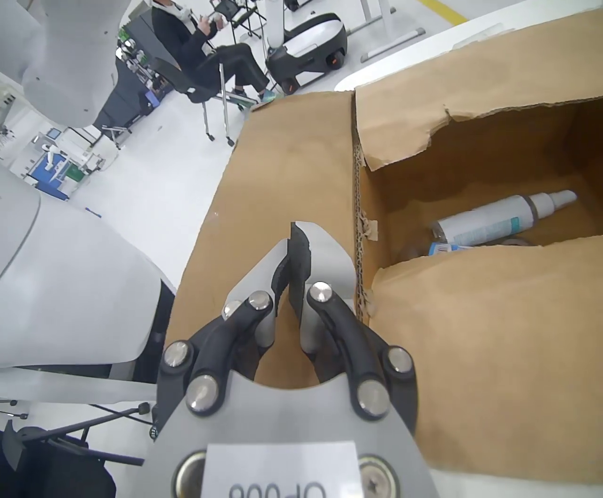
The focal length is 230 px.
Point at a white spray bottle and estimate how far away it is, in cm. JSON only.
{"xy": [493, 219], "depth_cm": 22.3}
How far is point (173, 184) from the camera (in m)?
2.278
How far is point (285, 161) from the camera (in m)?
0.210
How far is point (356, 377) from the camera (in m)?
0.062
